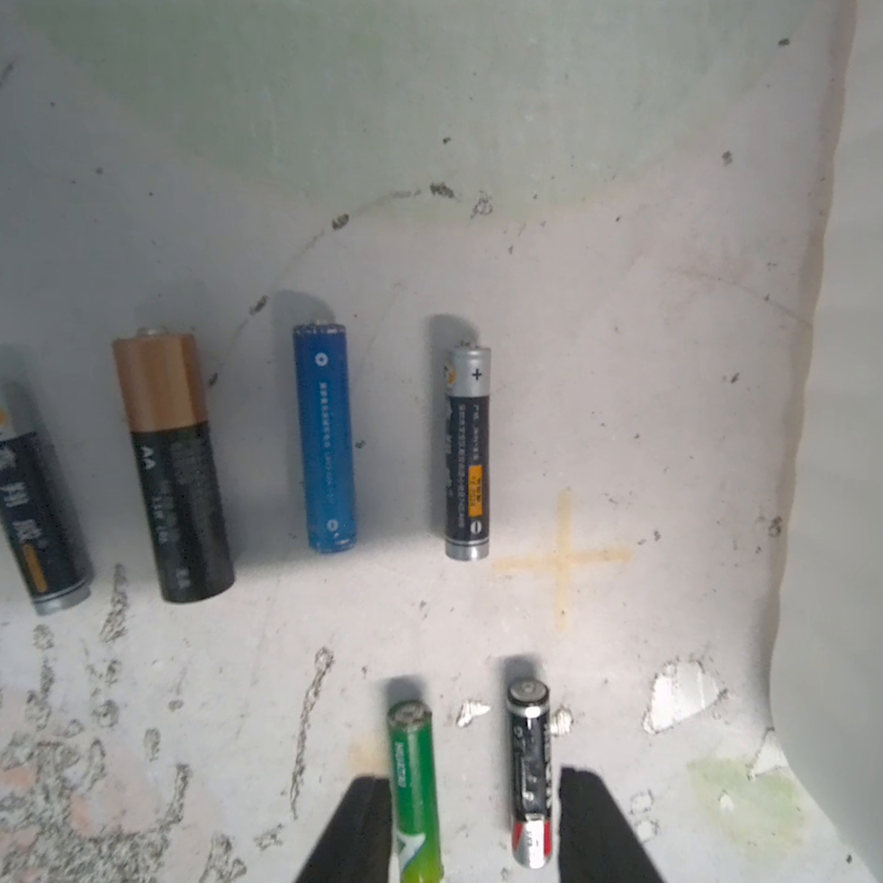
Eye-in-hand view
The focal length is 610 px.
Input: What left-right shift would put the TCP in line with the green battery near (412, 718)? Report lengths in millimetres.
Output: left: 15
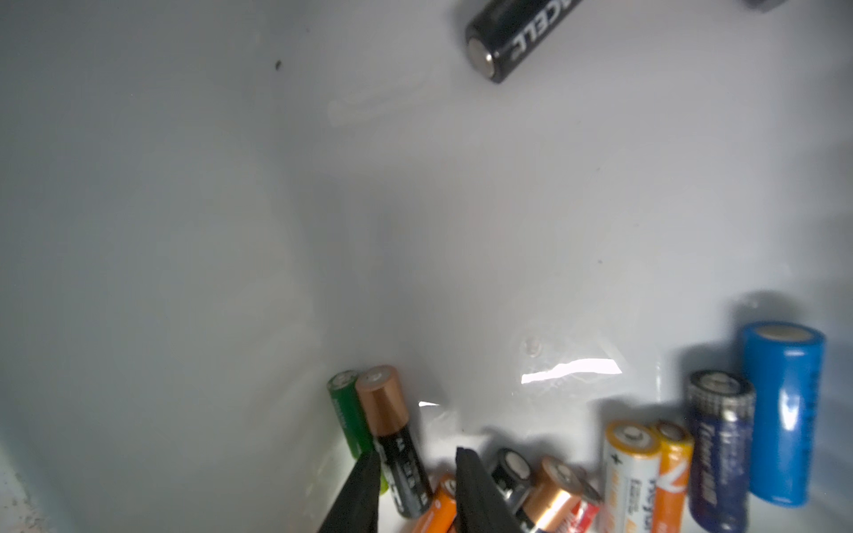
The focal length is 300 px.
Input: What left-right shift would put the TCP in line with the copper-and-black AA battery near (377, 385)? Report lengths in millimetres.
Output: left: 13
